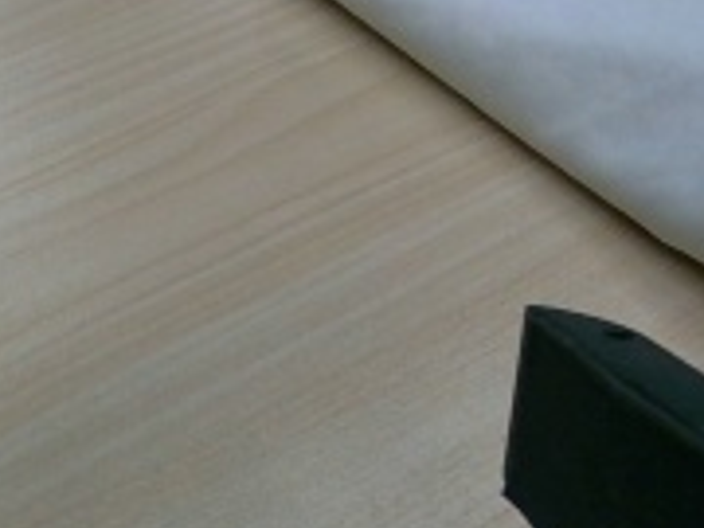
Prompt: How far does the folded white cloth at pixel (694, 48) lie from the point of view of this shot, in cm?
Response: 18.3

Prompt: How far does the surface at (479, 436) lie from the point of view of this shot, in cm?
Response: 15.3

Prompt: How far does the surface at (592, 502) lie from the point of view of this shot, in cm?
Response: 9.0

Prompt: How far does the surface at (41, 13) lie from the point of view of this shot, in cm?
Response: 23.8

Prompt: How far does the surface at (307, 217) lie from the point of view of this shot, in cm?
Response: 18.7

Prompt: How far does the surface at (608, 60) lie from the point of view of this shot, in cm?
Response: 18.7

